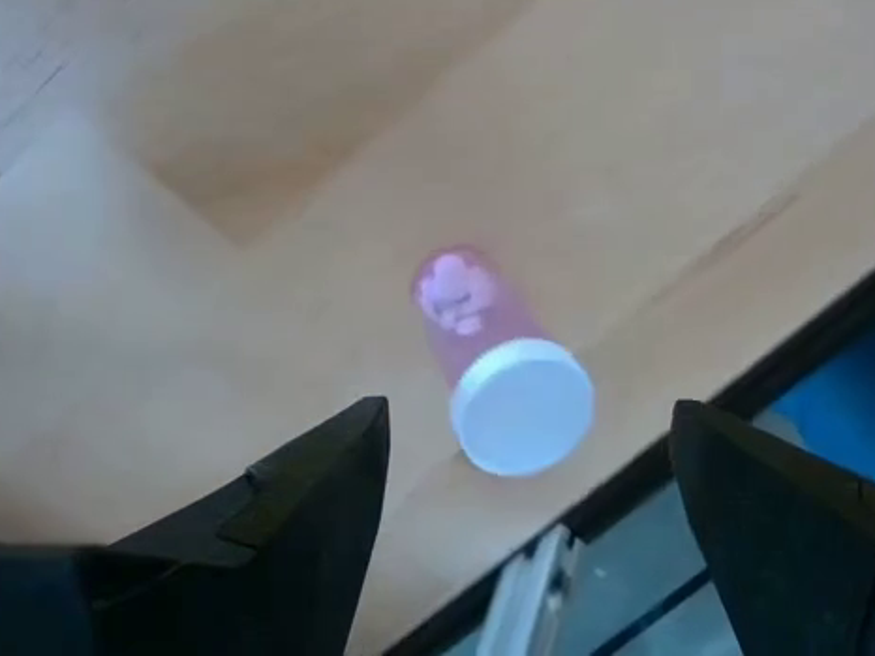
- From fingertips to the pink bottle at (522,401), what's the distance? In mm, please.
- Around 9 mm, I'd say.
